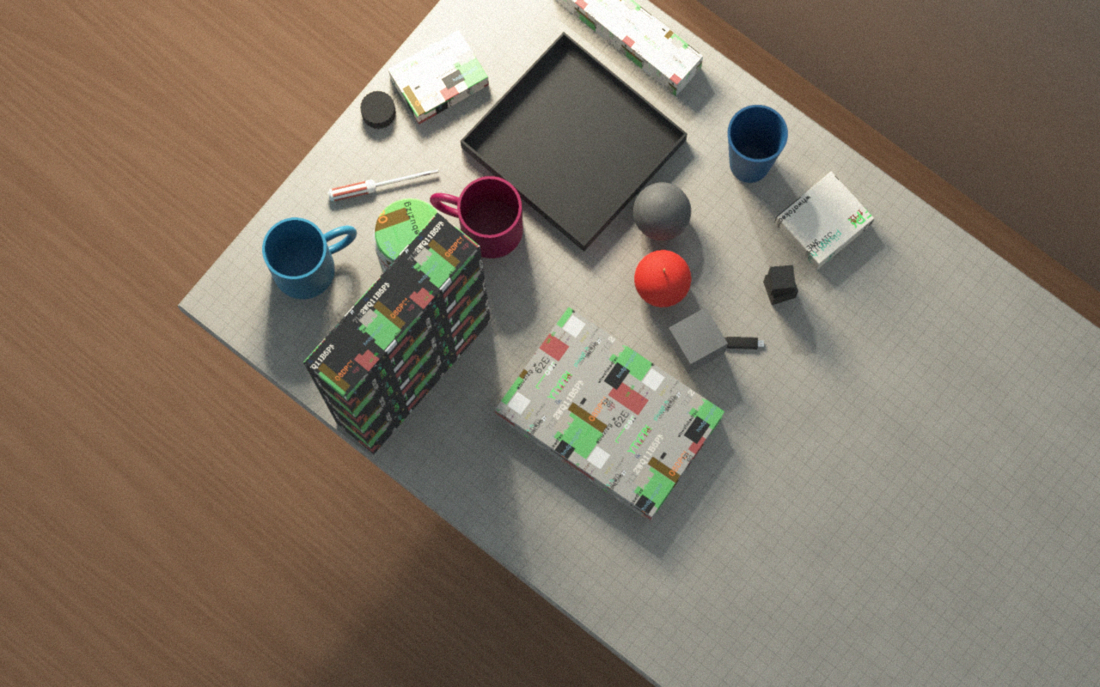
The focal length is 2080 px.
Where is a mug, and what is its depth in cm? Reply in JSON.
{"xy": [486, 214], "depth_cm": 241.0}
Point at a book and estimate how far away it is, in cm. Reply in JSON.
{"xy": [609, 413], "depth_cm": 232.4}
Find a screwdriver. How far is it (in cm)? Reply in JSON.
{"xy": [368, 186], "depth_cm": 240.8}
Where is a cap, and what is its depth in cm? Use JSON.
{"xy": [377, 109], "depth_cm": 242.5}
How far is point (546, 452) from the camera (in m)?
2.35
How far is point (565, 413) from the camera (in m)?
2.33
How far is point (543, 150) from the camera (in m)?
2.43
